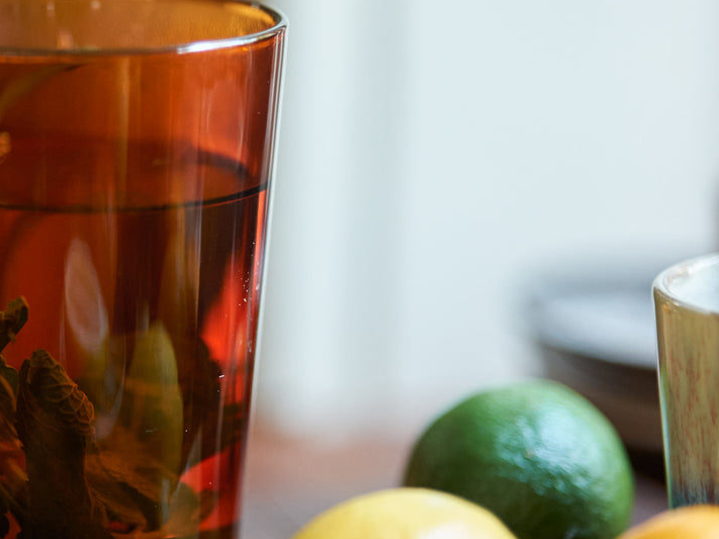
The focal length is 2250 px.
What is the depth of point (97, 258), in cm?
47.3
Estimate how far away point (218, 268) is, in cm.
48.5
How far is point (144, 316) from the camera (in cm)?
47.7
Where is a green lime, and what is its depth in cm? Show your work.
Location: (532, 465)
Edges: (430, 425), (629, 507)
Size in pixels = √((629 − 430)² + (507 − 425)²) = 215 px
True size ≈ 4.9 cm
Distance = focal length × true size / size in pixels = 2250 × 4.9 / 215 = 51.3 cm
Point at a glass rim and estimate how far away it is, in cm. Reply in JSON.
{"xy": [78, 50], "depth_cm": 48.8}
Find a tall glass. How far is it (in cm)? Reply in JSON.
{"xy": [80, 294], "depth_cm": 47.4}
